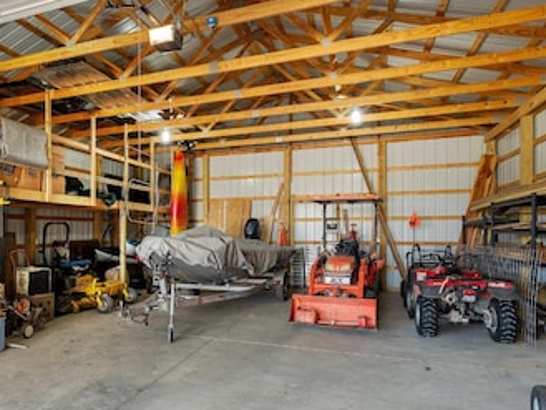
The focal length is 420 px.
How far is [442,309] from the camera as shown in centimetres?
773

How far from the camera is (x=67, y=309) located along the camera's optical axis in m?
7.86

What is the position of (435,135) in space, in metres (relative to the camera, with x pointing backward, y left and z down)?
(-13.37, -4.28, -1.87)

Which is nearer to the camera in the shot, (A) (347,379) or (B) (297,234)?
(A) (347,379)

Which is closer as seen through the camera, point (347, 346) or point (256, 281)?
point (347, 346)

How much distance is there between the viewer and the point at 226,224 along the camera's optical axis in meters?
14.0

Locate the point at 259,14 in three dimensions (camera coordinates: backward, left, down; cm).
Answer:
(-538, 25, -230)

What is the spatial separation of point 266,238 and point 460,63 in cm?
787

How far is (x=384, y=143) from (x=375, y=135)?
1.13 feet

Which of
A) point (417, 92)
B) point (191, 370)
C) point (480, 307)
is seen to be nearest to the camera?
point (191, 370)

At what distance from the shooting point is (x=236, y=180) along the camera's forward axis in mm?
14423

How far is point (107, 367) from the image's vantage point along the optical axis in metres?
4.76

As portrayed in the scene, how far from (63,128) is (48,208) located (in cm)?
220

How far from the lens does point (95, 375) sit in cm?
444

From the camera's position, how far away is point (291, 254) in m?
11.8

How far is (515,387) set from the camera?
201 inches

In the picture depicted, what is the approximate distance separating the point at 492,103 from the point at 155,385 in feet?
29.7

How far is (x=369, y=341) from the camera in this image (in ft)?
22.4

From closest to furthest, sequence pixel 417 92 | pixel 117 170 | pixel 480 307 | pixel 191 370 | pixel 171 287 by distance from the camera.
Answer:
pixel 191 370 → pixel 171 287 → pixel 480 307 → pixel 417 92 → pixel 117 170

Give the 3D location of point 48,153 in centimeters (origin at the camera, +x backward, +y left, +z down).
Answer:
(-686, 402, -93)

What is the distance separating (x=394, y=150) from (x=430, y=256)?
12.7ft

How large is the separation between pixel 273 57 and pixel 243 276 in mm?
4177

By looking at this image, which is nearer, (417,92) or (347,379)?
(347,379)
